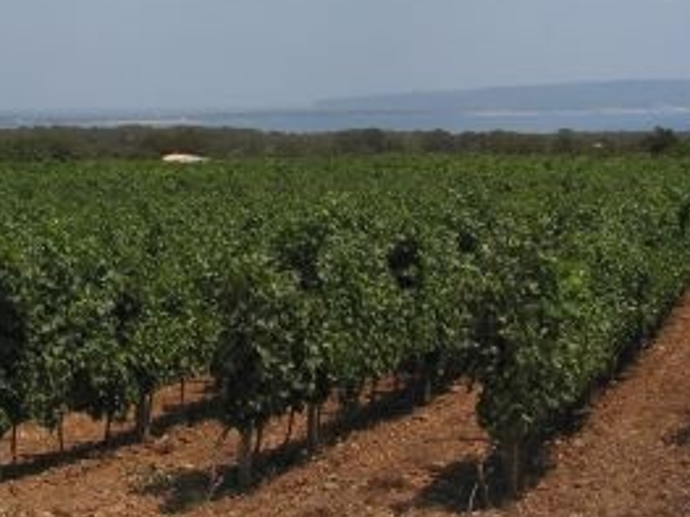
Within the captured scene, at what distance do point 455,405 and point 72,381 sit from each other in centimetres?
597

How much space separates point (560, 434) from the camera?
1757 cm

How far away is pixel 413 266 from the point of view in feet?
71.5

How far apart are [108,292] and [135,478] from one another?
99.6 inches

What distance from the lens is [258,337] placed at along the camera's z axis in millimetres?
15133

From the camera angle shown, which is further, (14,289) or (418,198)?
(418,198)

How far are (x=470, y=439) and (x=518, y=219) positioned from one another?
1168 cm

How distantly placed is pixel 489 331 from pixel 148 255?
25.7 feet

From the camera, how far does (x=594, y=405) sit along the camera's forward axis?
19.6m

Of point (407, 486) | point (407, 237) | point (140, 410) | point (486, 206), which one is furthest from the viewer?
point (486, 206)

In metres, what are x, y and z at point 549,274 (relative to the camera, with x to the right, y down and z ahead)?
(2.26, 0.16, 15.33)

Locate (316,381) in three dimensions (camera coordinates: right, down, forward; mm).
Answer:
(-358, 1469, 16219)

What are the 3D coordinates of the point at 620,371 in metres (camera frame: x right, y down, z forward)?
(4.42, 1.80, 22.57)

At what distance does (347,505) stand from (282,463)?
233 cm

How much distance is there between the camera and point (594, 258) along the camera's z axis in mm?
19726

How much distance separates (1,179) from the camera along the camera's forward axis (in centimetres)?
5351

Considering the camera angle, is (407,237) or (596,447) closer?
(596,447)

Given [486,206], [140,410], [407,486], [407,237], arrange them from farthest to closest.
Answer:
[486,206], [407,237], [140,410], [407,486]

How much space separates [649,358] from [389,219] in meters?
5.32

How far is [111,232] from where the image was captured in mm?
23525

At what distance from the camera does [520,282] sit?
1523cm

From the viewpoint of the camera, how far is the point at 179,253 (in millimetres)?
22028

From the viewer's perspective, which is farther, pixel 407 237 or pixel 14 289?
pixel 407 237
